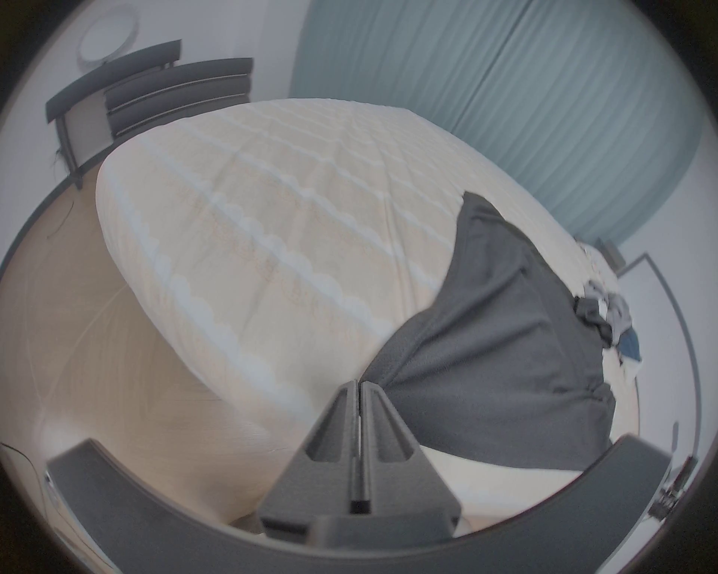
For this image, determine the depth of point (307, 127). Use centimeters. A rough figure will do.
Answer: 30cm.
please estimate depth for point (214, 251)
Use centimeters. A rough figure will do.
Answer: 13cm.
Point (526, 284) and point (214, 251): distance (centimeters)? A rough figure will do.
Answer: 36cm.
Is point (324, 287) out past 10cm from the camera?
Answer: Yes.
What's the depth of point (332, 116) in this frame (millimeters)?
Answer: 381mm.
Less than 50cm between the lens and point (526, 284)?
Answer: Yes.
